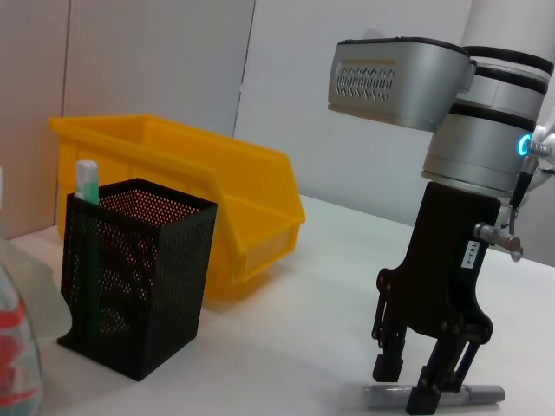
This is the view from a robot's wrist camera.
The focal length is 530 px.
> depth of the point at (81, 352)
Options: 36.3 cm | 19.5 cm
36.3 cm
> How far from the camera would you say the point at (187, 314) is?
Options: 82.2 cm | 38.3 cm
38.3 cm
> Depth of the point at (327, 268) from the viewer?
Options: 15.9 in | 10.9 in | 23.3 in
23.3 in
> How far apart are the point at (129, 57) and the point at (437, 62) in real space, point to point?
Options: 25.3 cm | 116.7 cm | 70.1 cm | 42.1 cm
42.1 cm
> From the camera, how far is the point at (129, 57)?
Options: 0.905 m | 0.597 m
0.597 m
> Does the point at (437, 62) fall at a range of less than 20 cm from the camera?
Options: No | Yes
No
